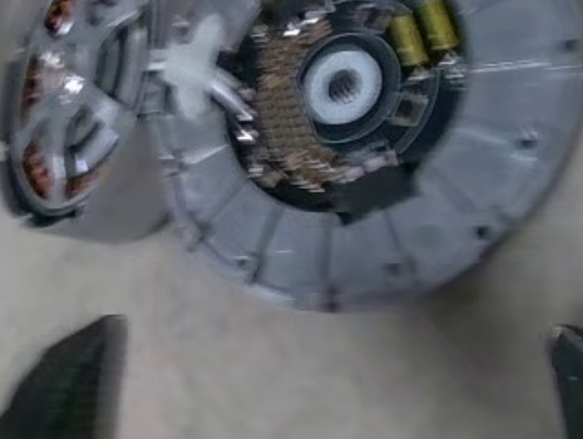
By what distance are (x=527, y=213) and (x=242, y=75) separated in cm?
6.1

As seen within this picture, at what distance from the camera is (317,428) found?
14.3 centimetres

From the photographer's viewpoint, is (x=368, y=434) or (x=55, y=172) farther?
(x=55, y=172)

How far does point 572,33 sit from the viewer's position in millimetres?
116

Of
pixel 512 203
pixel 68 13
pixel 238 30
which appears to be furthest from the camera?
pixel 68 13

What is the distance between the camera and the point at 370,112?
12.9 cm

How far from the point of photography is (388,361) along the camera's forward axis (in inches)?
5.14

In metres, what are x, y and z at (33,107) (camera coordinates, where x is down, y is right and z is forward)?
(-0.030, -0.069, 0.190)

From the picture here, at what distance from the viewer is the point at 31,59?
19.6 centimetres

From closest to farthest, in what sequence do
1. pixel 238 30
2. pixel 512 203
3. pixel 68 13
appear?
pixel 512 203 < pixel 238 30 < pixel 68 13

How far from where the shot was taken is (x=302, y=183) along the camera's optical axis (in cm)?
13.4

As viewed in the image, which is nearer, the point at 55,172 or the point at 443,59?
the point at 443,59

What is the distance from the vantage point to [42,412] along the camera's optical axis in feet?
0.252

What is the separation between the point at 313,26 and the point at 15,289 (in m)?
0.144

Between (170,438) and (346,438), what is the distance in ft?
0.169

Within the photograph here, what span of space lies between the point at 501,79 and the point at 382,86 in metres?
0.020

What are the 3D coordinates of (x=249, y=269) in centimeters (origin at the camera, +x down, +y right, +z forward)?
(1.0, -0.8, 14.0)

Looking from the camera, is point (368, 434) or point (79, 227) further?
point (79, 227)

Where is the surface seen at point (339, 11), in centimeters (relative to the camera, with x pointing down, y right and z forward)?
(-3.9, 0.9, 13.7)

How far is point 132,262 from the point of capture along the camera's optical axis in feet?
0.632

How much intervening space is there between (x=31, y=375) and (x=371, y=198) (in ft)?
0.218

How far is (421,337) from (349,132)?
1.51 inches

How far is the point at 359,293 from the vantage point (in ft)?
0.422
